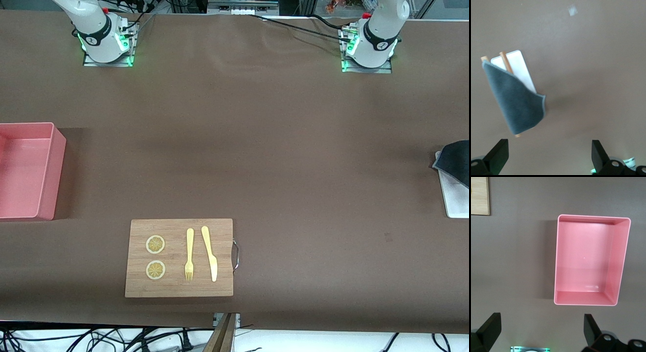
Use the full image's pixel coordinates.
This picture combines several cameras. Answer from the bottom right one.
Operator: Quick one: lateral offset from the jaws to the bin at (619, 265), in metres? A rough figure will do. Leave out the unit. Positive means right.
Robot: 0.26
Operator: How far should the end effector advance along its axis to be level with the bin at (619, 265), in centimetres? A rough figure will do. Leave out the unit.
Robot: 35
